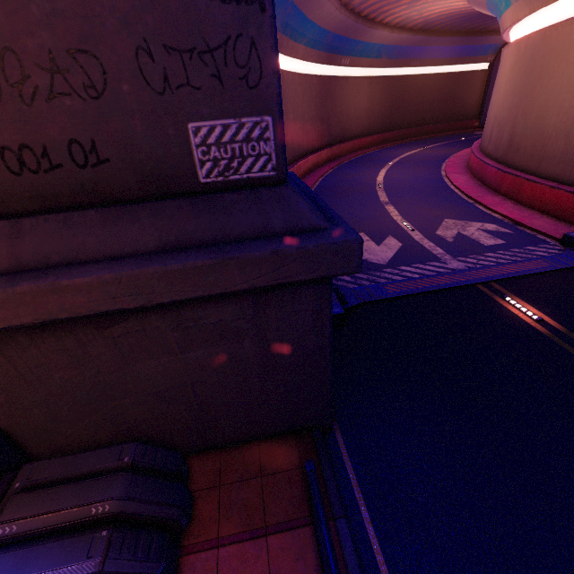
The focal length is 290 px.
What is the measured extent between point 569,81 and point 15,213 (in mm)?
20005

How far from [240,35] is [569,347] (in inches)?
363

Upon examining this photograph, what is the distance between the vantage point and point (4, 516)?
3398 mm

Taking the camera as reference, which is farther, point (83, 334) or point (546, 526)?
point (546, 526)

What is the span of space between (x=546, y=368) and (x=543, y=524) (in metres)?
3.52

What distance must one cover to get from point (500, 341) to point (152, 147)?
8547 mm

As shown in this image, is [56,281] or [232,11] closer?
[232,11]

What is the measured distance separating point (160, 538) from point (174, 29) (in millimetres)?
5615

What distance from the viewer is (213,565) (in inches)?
156

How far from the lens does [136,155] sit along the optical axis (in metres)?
3.10

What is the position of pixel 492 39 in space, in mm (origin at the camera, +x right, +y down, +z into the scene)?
(27186, -32635, 37906)

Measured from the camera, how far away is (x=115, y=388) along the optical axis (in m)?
4.17

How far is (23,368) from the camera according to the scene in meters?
3.73

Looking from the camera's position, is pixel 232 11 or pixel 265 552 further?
pixel 265 552

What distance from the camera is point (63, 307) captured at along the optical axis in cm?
309

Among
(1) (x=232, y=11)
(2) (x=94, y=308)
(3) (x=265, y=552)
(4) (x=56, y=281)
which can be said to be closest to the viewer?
(1) (x=232, y=11)

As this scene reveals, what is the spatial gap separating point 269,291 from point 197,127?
2.03m

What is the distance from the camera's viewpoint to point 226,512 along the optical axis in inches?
176

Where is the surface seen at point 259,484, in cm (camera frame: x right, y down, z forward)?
(-45, 329, 477)

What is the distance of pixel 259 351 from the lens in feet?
14.0

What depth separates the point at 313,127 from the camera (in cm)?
2780

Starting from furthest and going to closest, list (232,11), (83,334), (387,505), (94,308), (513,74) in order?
(513,74) > (387,505) > (83,334) > (94,308) > (232,11)

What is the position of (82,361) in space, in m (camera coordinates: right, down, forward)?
(-2.73, 1.00, 3.83)
